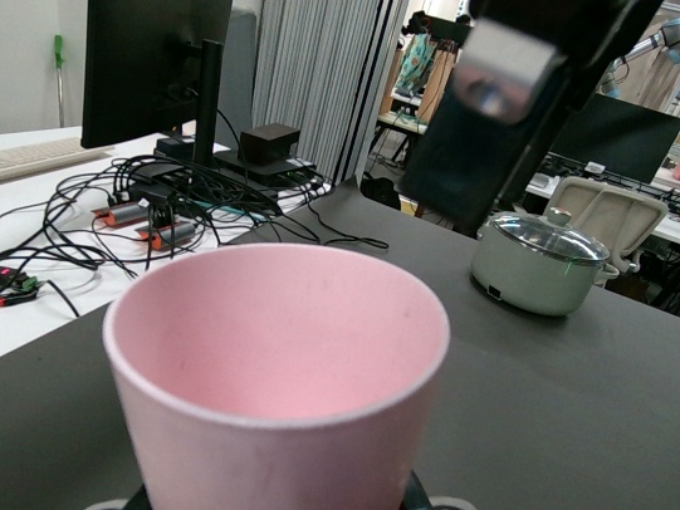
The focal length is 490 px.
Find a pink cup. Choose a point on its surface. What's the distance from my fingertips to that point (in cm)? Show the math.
Where the fingertips would meet: at (286, 490), depth ≈ 16.4 cm
Pink cup: at (275, 367), depth ≈ 14.4 cm
Forward = object depth − fingertip depth = 14.4 − 16.4 = -2.0 cm
Right of the fingertips ≈ -0.2 cm
Down from the fingertips ≈ -4.4 cm
Straight-line distance = √(forward² + right² + down²) = √((-2.0)² + (-0.2)² + (-4.4)²) = 4.8 cm
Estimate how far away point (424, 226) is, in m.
1.283
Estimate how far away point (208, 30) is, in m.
1.007
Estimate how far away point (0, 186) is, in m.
0.941
